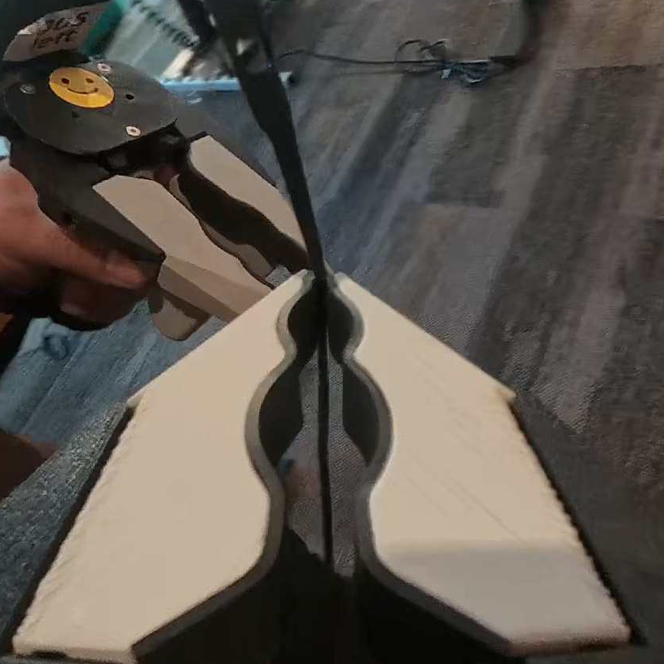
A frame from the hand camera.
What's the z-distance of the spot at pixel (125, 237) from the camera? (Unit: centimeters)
The camera is 23.2 cm from the spot at pixel (125, 237).
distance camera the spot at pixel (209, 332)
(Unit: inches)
Approximately 60.7 in.
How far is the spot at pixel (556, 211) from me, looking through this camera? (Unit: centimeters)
It's 143.0 cm away.
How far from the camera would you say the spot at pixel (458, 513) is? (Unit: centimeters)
7.8 cm or so.
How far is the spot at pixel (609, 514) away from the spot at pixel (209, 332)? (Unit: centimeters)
150.1 cm
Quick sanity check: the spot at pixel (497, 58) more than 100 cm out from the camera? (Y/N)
Y
